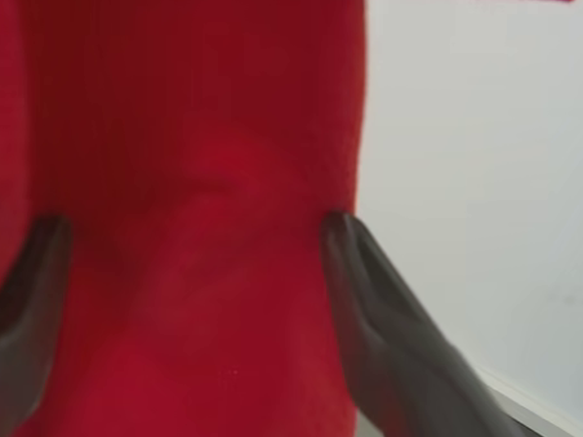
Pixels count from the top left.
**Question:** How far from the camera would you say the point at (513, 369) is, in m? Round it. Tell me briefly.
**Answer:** The distance between the lens and the point at (513, 369) is 0.66 meters.

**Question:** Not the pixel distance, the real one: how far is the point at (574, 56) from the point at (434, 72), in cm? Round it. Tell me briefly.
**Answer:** A string stretched from the point at (574, 56) to the point at (434, 72) would measure 12 centimeters.

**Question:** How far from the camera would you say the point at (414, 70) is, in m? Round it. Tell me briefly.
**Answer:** From where the picture was taken, the point at (414, 70) is about 0.60 meters away.

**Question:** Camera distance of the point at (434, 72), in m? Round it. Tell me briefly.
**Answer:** In this image, the depth of the point at (434, 72) is roughly 0.59 meters.

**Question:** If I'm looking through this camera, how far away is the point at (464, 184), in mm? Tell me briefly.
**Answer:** Seen from the camera, the point at (464, 184) lies at a depth of 613 millimeters.

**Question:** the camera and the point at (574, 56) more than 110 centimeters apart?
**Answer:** no

